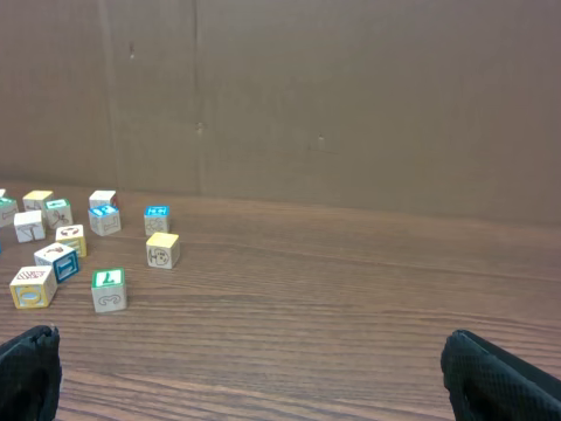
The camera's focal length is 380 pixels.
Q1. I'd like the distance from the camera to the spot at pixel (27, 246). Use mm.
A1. 465

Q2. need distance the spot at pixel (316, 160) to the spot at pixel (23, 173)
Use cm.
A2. 52.0

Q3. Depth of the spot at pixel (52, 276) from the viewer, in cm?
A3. 37.8

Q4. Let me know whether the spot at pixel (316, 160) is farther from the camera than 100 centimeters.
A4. no

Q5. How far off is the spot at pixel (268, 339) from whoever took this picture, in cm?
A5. 35.3

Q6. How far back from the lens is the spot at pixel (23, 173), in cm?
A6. 65.5

